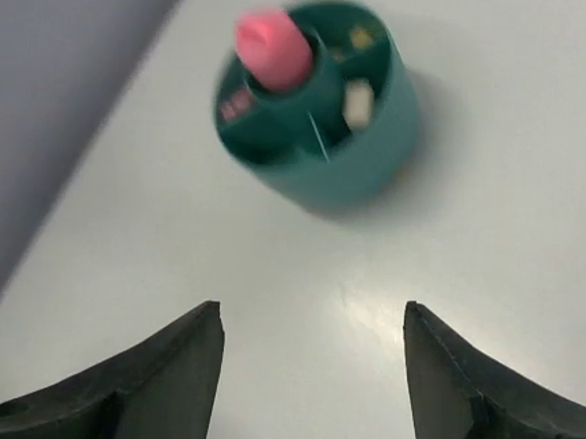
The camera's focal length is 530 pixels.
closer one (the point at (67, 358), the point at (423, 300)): the point at (423, 300)
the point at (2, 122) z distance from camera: 59.2 cm
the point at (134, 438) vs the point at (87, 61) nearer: the point at (134, 438)
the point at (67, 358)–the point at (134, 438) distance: 51.5 cm
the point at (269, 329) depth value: 44.9 cm
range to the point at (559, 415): 6.8 cm
